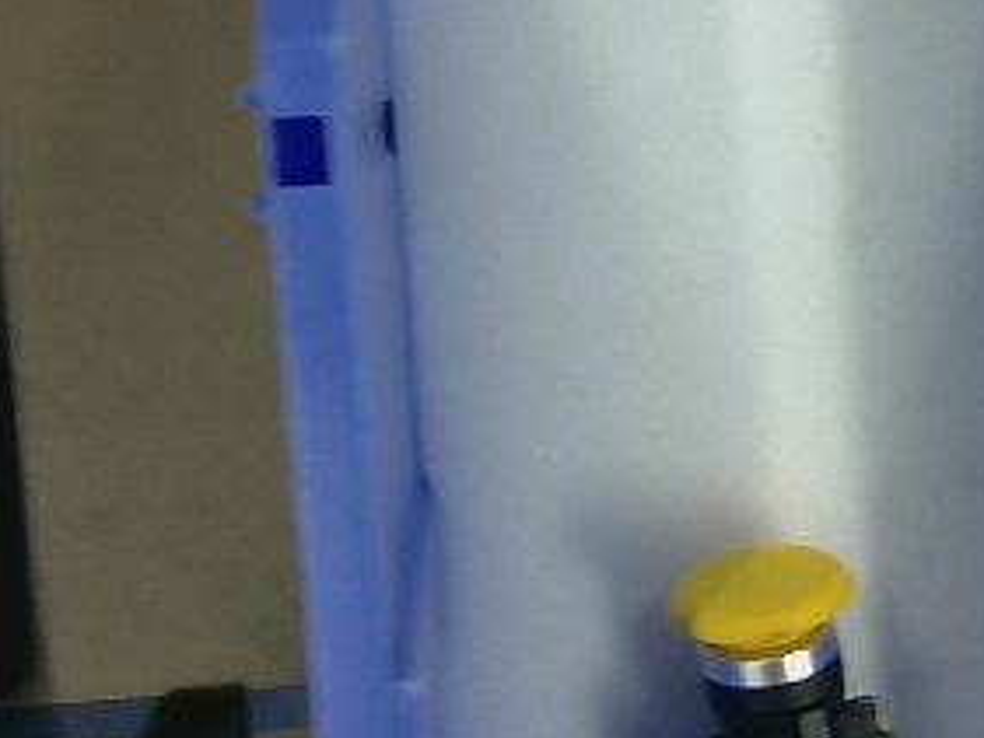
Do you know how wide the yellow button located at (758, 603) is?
Around 3.7 centimetres.
